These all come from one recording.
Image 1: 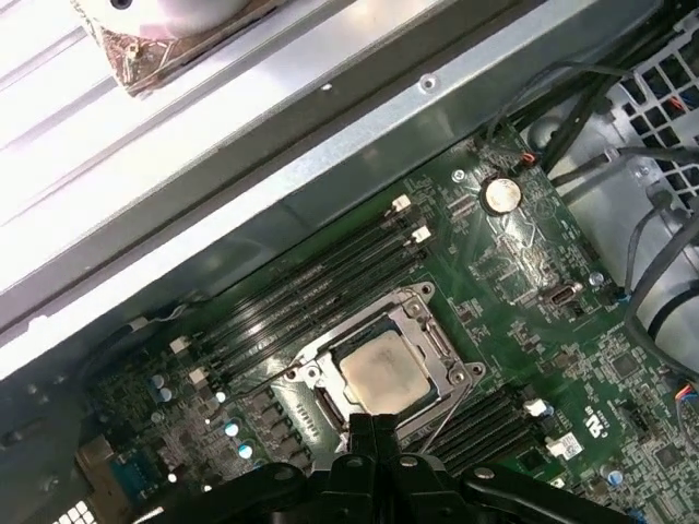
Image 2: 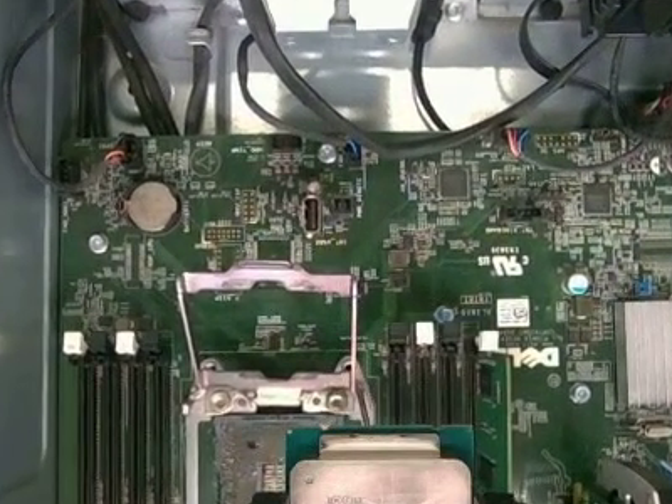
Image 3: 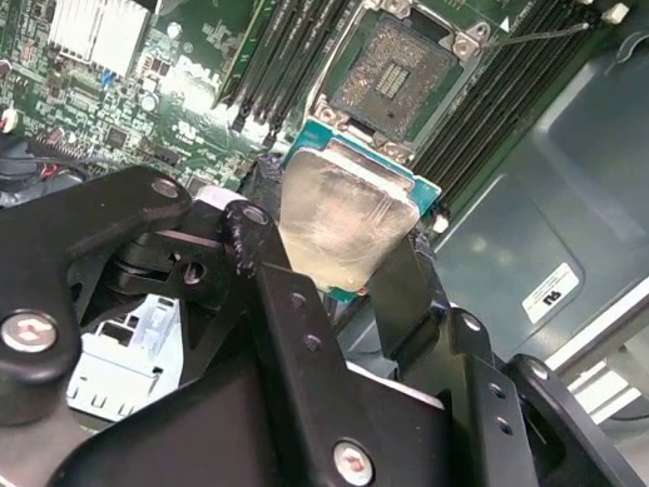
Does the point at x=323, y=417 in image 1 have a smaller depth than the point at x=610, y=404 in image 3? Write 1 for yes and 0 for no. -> 1
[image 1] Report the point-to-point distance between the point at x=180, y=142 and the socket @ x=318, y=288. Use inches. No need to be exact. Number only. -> 5
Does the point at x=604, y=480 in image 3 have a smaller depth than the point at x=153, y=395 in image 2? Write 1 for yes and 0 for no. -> 1
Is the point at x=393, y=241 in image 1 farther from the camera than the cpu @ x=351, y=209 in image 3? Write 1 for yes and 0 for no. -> 1
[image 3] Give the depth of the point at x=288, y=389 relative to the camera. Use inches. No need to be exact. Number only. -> 3
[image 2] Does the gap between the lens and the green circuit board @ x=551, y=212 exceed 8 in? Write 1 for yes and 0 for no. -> 1
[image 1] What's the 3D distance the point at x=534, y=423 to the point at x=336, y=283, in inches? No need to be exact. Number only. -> 5
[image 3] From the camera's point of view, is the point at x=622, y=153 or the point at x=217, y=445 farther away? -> point at x=622, y=153
